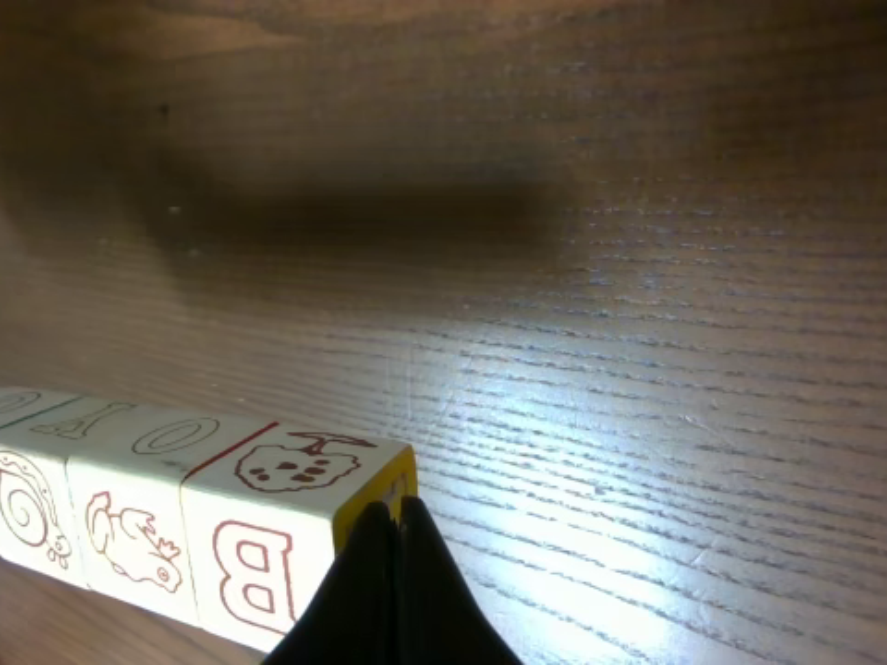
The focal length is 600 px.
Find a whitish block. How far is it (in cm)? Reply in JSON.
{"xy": [274, 501], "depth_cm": 9.6}
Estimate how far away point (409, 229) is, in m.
0.177
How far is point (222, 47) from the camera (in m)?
0.192
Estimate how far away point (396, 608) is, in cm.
6.9
